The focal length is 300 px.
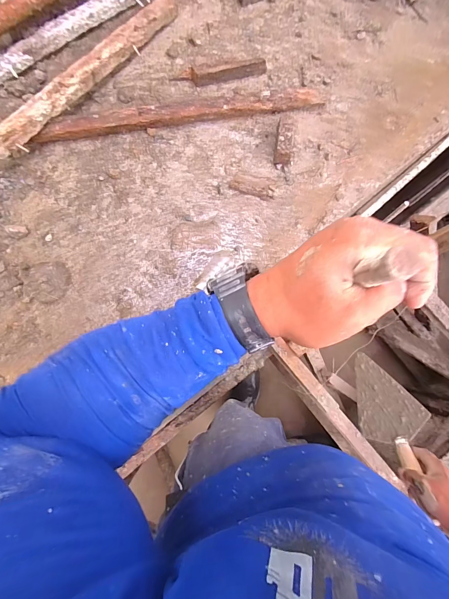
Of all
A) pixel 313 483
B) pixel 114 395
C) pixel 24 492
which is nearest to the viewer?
pixel 24 492

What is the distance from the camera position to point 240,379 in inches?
36.58

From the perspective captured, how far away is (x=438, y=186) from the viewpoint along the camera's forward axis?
1.059 meters

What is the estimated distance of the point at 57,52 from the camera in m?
0.878

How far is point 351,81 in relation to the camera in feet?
2.940

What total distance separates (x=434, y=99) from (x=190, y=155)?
2.435ft

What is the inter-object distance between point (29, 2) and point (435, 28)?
3.781ft

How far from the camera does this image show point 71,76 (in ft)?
2.619

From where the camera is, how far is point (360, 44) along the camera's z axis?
90.5 cm

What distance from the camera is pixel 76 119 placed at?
0.826 m

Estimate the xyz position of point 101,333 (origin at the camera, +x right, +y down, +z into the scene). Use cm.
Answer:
(-10.1, 2.7, 24.7)

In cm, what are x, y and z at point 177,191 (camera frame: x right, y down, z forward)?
(-13.5, -30.9, 86.4)

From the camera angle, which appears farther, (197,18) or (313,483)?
(197,18)

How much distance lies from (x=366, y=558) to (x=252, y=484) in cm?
15.7

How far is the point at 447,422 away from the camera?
3.143 ft

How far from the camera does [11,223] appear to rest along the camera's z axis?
0.841 meters

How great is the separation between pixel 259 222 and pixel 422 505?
2.280 ft

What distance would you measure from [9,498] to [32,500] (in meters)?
0.012

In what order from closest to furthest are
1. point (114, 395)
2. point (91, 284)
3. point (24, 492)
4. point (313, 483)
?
point (24, 492), point (114, 395), point (313, 483), point (91, 284)

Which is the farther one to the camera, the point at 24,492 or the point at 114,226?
the point at 114,226

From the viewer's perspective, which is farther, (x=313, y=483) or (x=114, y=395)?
(x=313, y=483)

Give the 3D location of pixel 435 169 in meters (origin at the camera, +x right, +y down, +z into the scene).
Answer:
(0.913, -0.564, 1.304)

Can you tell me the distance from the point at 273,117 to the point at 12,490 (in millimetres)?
994
